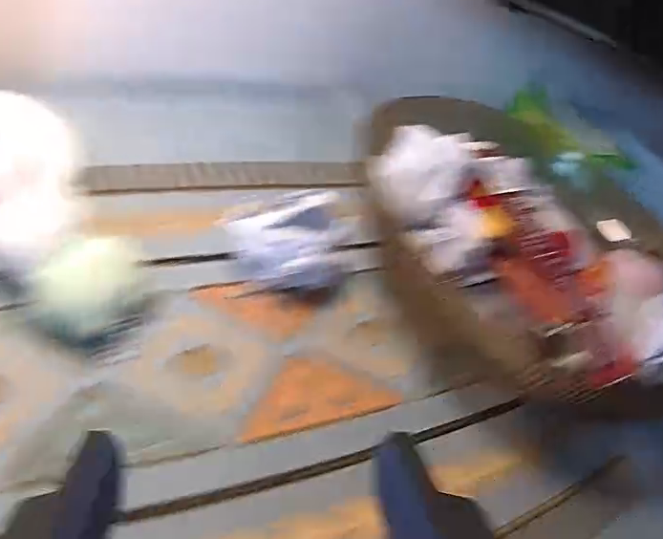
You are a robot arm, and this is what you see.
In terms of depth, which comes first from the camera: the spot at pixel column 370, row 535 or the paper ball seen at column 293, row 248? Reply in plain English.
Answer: Between the spot at pixel column 370, row 535 and the paper ball seen at column 293, row 248, the one closer to the camera is the spot at pixel column 370, row 535.
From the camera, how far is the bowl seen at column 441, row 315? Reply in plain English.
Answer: The bowl seen at column 441, row 315 sits 264 millimeters from the camera.
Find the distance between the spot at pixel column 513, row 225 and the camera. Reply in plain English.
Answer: Relative to the camera, the spot at pixel column 513, row 225 sits at a depth of 308 millimeters.
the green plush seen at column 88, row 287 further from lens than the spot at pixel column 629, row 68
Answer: No
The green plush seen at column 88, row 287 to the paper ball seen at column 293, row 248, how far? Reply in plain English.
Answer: Taking depth into account, the green plush seen at column 88, row 287 and the paper ball seen at column 293, row 248 are 103 millimeters apart.
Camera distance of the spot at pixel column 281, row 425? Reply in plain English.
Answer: The estimated depth of the spot at pixel column 281, row 425 from the camera is 251 millimeters.
